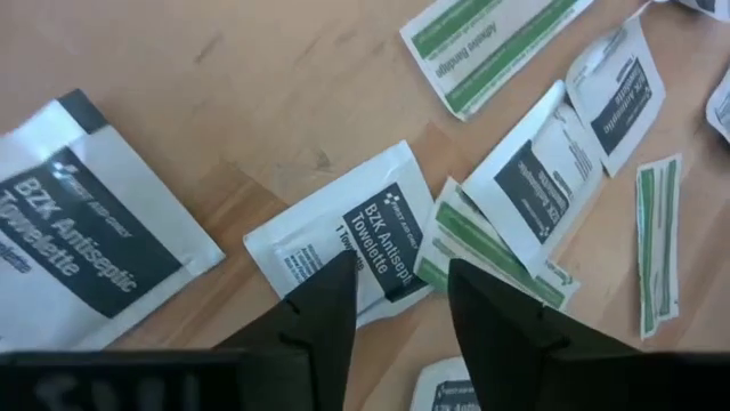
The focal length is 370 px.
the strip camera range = 118mm
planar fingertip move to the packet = left 16mm and up 12mm
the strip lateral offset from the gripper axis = right 26mm
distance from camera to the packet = 110mm
